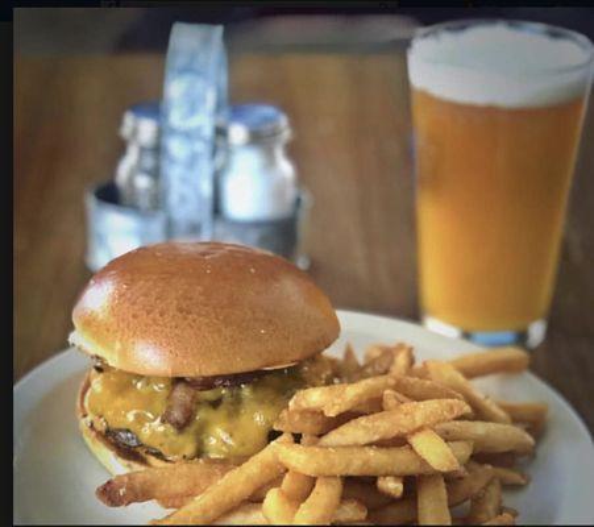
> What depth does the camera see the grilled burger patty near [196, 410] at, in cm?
66.1 cm
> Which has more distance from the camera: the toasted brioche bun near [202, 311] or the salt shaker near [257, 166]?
The salt shaker
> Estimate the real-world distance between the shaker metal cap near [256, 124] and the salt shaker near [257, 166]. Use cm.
2.4 cm
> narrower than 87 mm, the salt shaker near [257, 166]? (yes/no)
Yes
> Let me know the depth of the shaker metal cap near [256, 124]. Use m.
0.889 m
